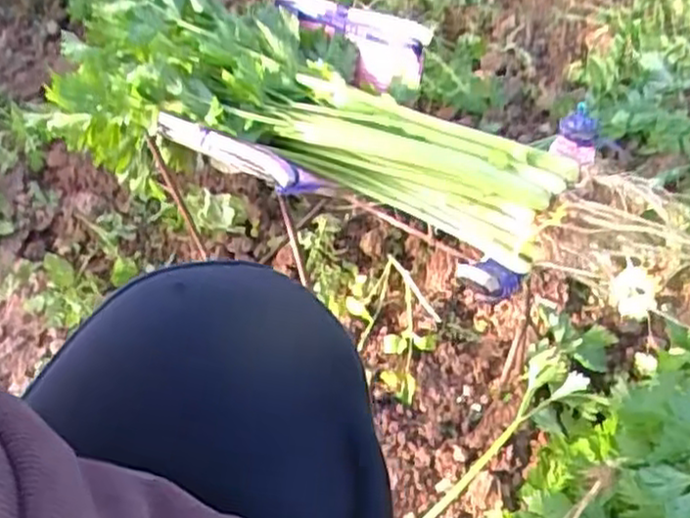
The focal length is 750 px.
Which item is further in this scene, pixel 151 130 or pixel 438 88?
pixel 438 88

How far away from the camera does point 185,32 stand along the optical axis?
2.152ft

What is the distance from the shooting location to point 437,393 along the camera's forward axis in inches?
29.51

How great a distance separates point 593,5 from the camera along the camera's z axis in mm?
1137

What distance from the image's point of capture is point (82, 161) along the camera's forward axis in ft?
3.260

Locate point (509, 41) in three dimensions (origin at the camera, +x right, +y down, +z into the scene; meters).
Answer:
(0.238, -0.314, 1.074)

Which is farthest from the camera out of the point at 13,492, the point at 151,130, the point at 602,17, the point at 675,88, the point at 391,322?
the point at 602,17

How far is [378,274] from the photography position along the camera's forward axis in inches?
34.46

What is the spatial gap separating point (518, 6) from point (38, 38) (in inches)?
29.59

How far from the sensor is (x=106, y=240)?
91.6 centimetres

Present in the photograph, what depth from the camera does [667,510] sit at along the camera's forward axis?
21.34 inches

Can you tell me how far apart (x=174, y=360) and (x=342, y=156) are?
34.0 cm

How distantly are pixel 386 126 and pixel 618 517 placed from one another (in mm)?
368

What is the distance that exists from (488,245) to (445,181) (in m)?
0.066

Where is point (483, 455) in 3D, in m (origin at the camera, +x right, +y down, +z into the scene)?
(0.130, 0.186, 0.700)

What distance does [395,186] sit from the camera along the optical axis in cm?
61.3

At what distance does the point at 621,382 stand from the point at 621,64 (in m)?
0.516

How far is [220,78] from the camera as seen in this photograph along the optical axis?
642 mm

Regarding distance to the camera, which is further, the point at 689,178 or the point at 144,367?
the point at 689,178

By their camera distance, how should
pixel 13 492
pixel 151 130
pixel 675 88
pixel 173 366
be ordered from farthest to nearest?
pixel 675 88 → pixel 151 130 → pixel 173 366 → pixel 13 492

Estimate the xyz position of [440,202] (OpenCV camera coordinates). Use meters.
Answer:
(0.078, -0.046, 0.608)

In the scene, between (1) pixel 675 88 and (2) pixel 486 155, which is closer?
(2) pixel 486 155

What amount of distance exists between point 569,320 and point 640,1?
24.10 inches
